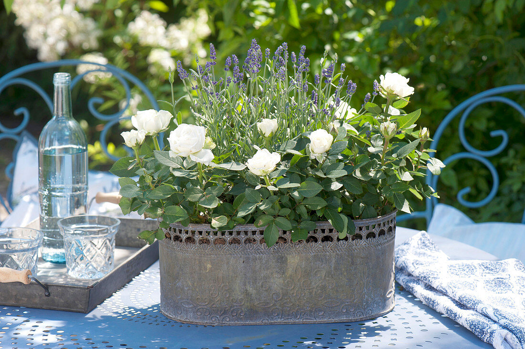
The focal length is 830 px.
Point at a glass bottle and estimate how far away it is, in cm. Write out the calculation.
Pixel: (60, 170)
Endpoints: (56, 261), (67, 73)
Size in pixels = sqrt((67 - 56)**2 + (261 - 73)**2) = 188 px
Physical size ~ 33.6 cm
Depth = focal length * physical size / size in pixels = 830 * 33.6 / 188 = 148.3 cm
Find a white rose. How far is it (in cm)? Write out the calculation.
Pixel: (152, 121)
Endpoints: (131, 122), (171, 119)
Size in pixels = sqrt((171 - 131)**2 + (122 - 119)**2) = 40 px
Physical size ~ 6.0 cm
Depth = focal length * physical size / size in pixels = 830 * 6.0 / 40 = 124.5 cm
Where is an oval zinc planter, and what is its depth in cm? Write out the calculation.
Pixel: (277, 274)
Endpoints: (161, 278), (392, 272)
Size in pixels = sqrt((392 - 161)**2 + (278 - 272)**2) = 231 px
Physical size ~ 35.3 cm
Depth = focal length * physical size / size in pixels = 830 * 35.3 / 231 = 126.8 cm
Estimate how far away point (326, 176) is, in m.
1.201
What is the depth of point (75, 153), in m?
1.473
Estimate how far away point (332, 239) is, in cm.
126.1
